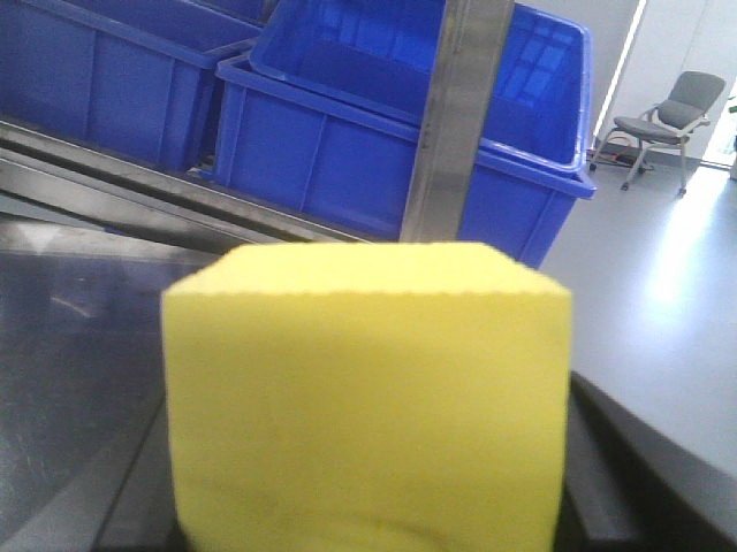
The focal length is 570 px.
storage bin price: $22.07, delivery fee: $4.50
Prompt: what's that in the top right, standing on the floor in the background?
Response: it's a grey chair with a light metal frame.

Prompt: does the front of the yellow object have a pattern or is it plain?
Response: plain, no visible pattern

Prompt: Point <233, 404> to the yellow foam block at <369, 403>, how far?
Response: 1.9 cm.

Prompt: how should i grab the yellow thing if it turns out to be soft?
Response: hold it gently by its sides so you don't squash it.

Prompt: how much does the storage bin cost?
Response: $22.07

